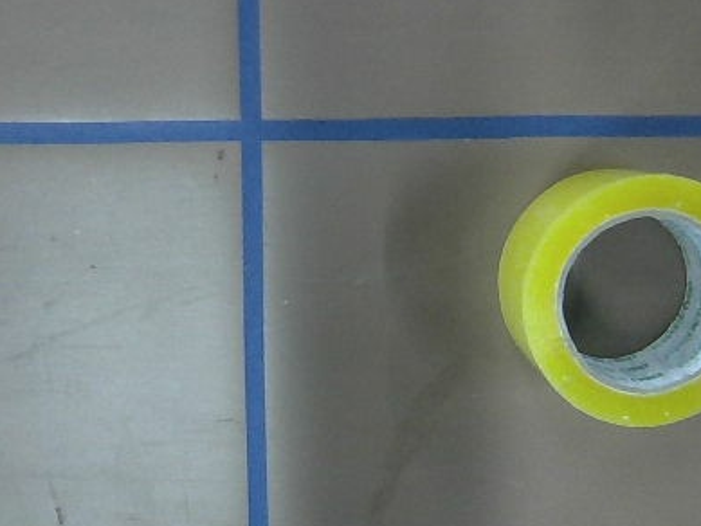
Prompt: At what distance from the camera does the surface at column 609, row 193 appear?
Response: ~354 mm

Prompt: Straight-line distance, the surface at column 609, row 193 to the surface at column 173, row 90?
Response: ~199 mm

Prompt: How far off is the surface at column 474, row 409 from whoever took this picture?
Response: ~419 mm

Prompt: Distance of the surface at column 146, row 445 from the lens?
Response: ~414 mm

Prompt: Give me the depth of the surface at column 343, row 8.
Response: ~382 mm

